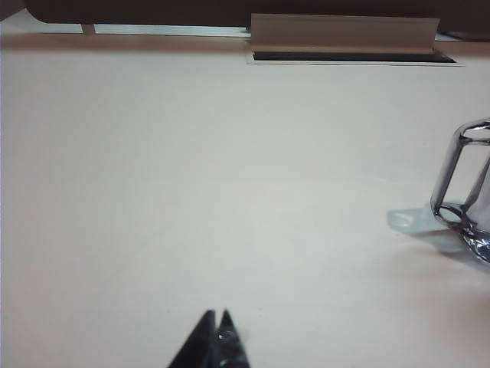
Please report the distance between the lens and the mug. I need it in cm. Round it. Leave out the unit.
27
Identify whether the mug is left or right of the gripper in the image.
right
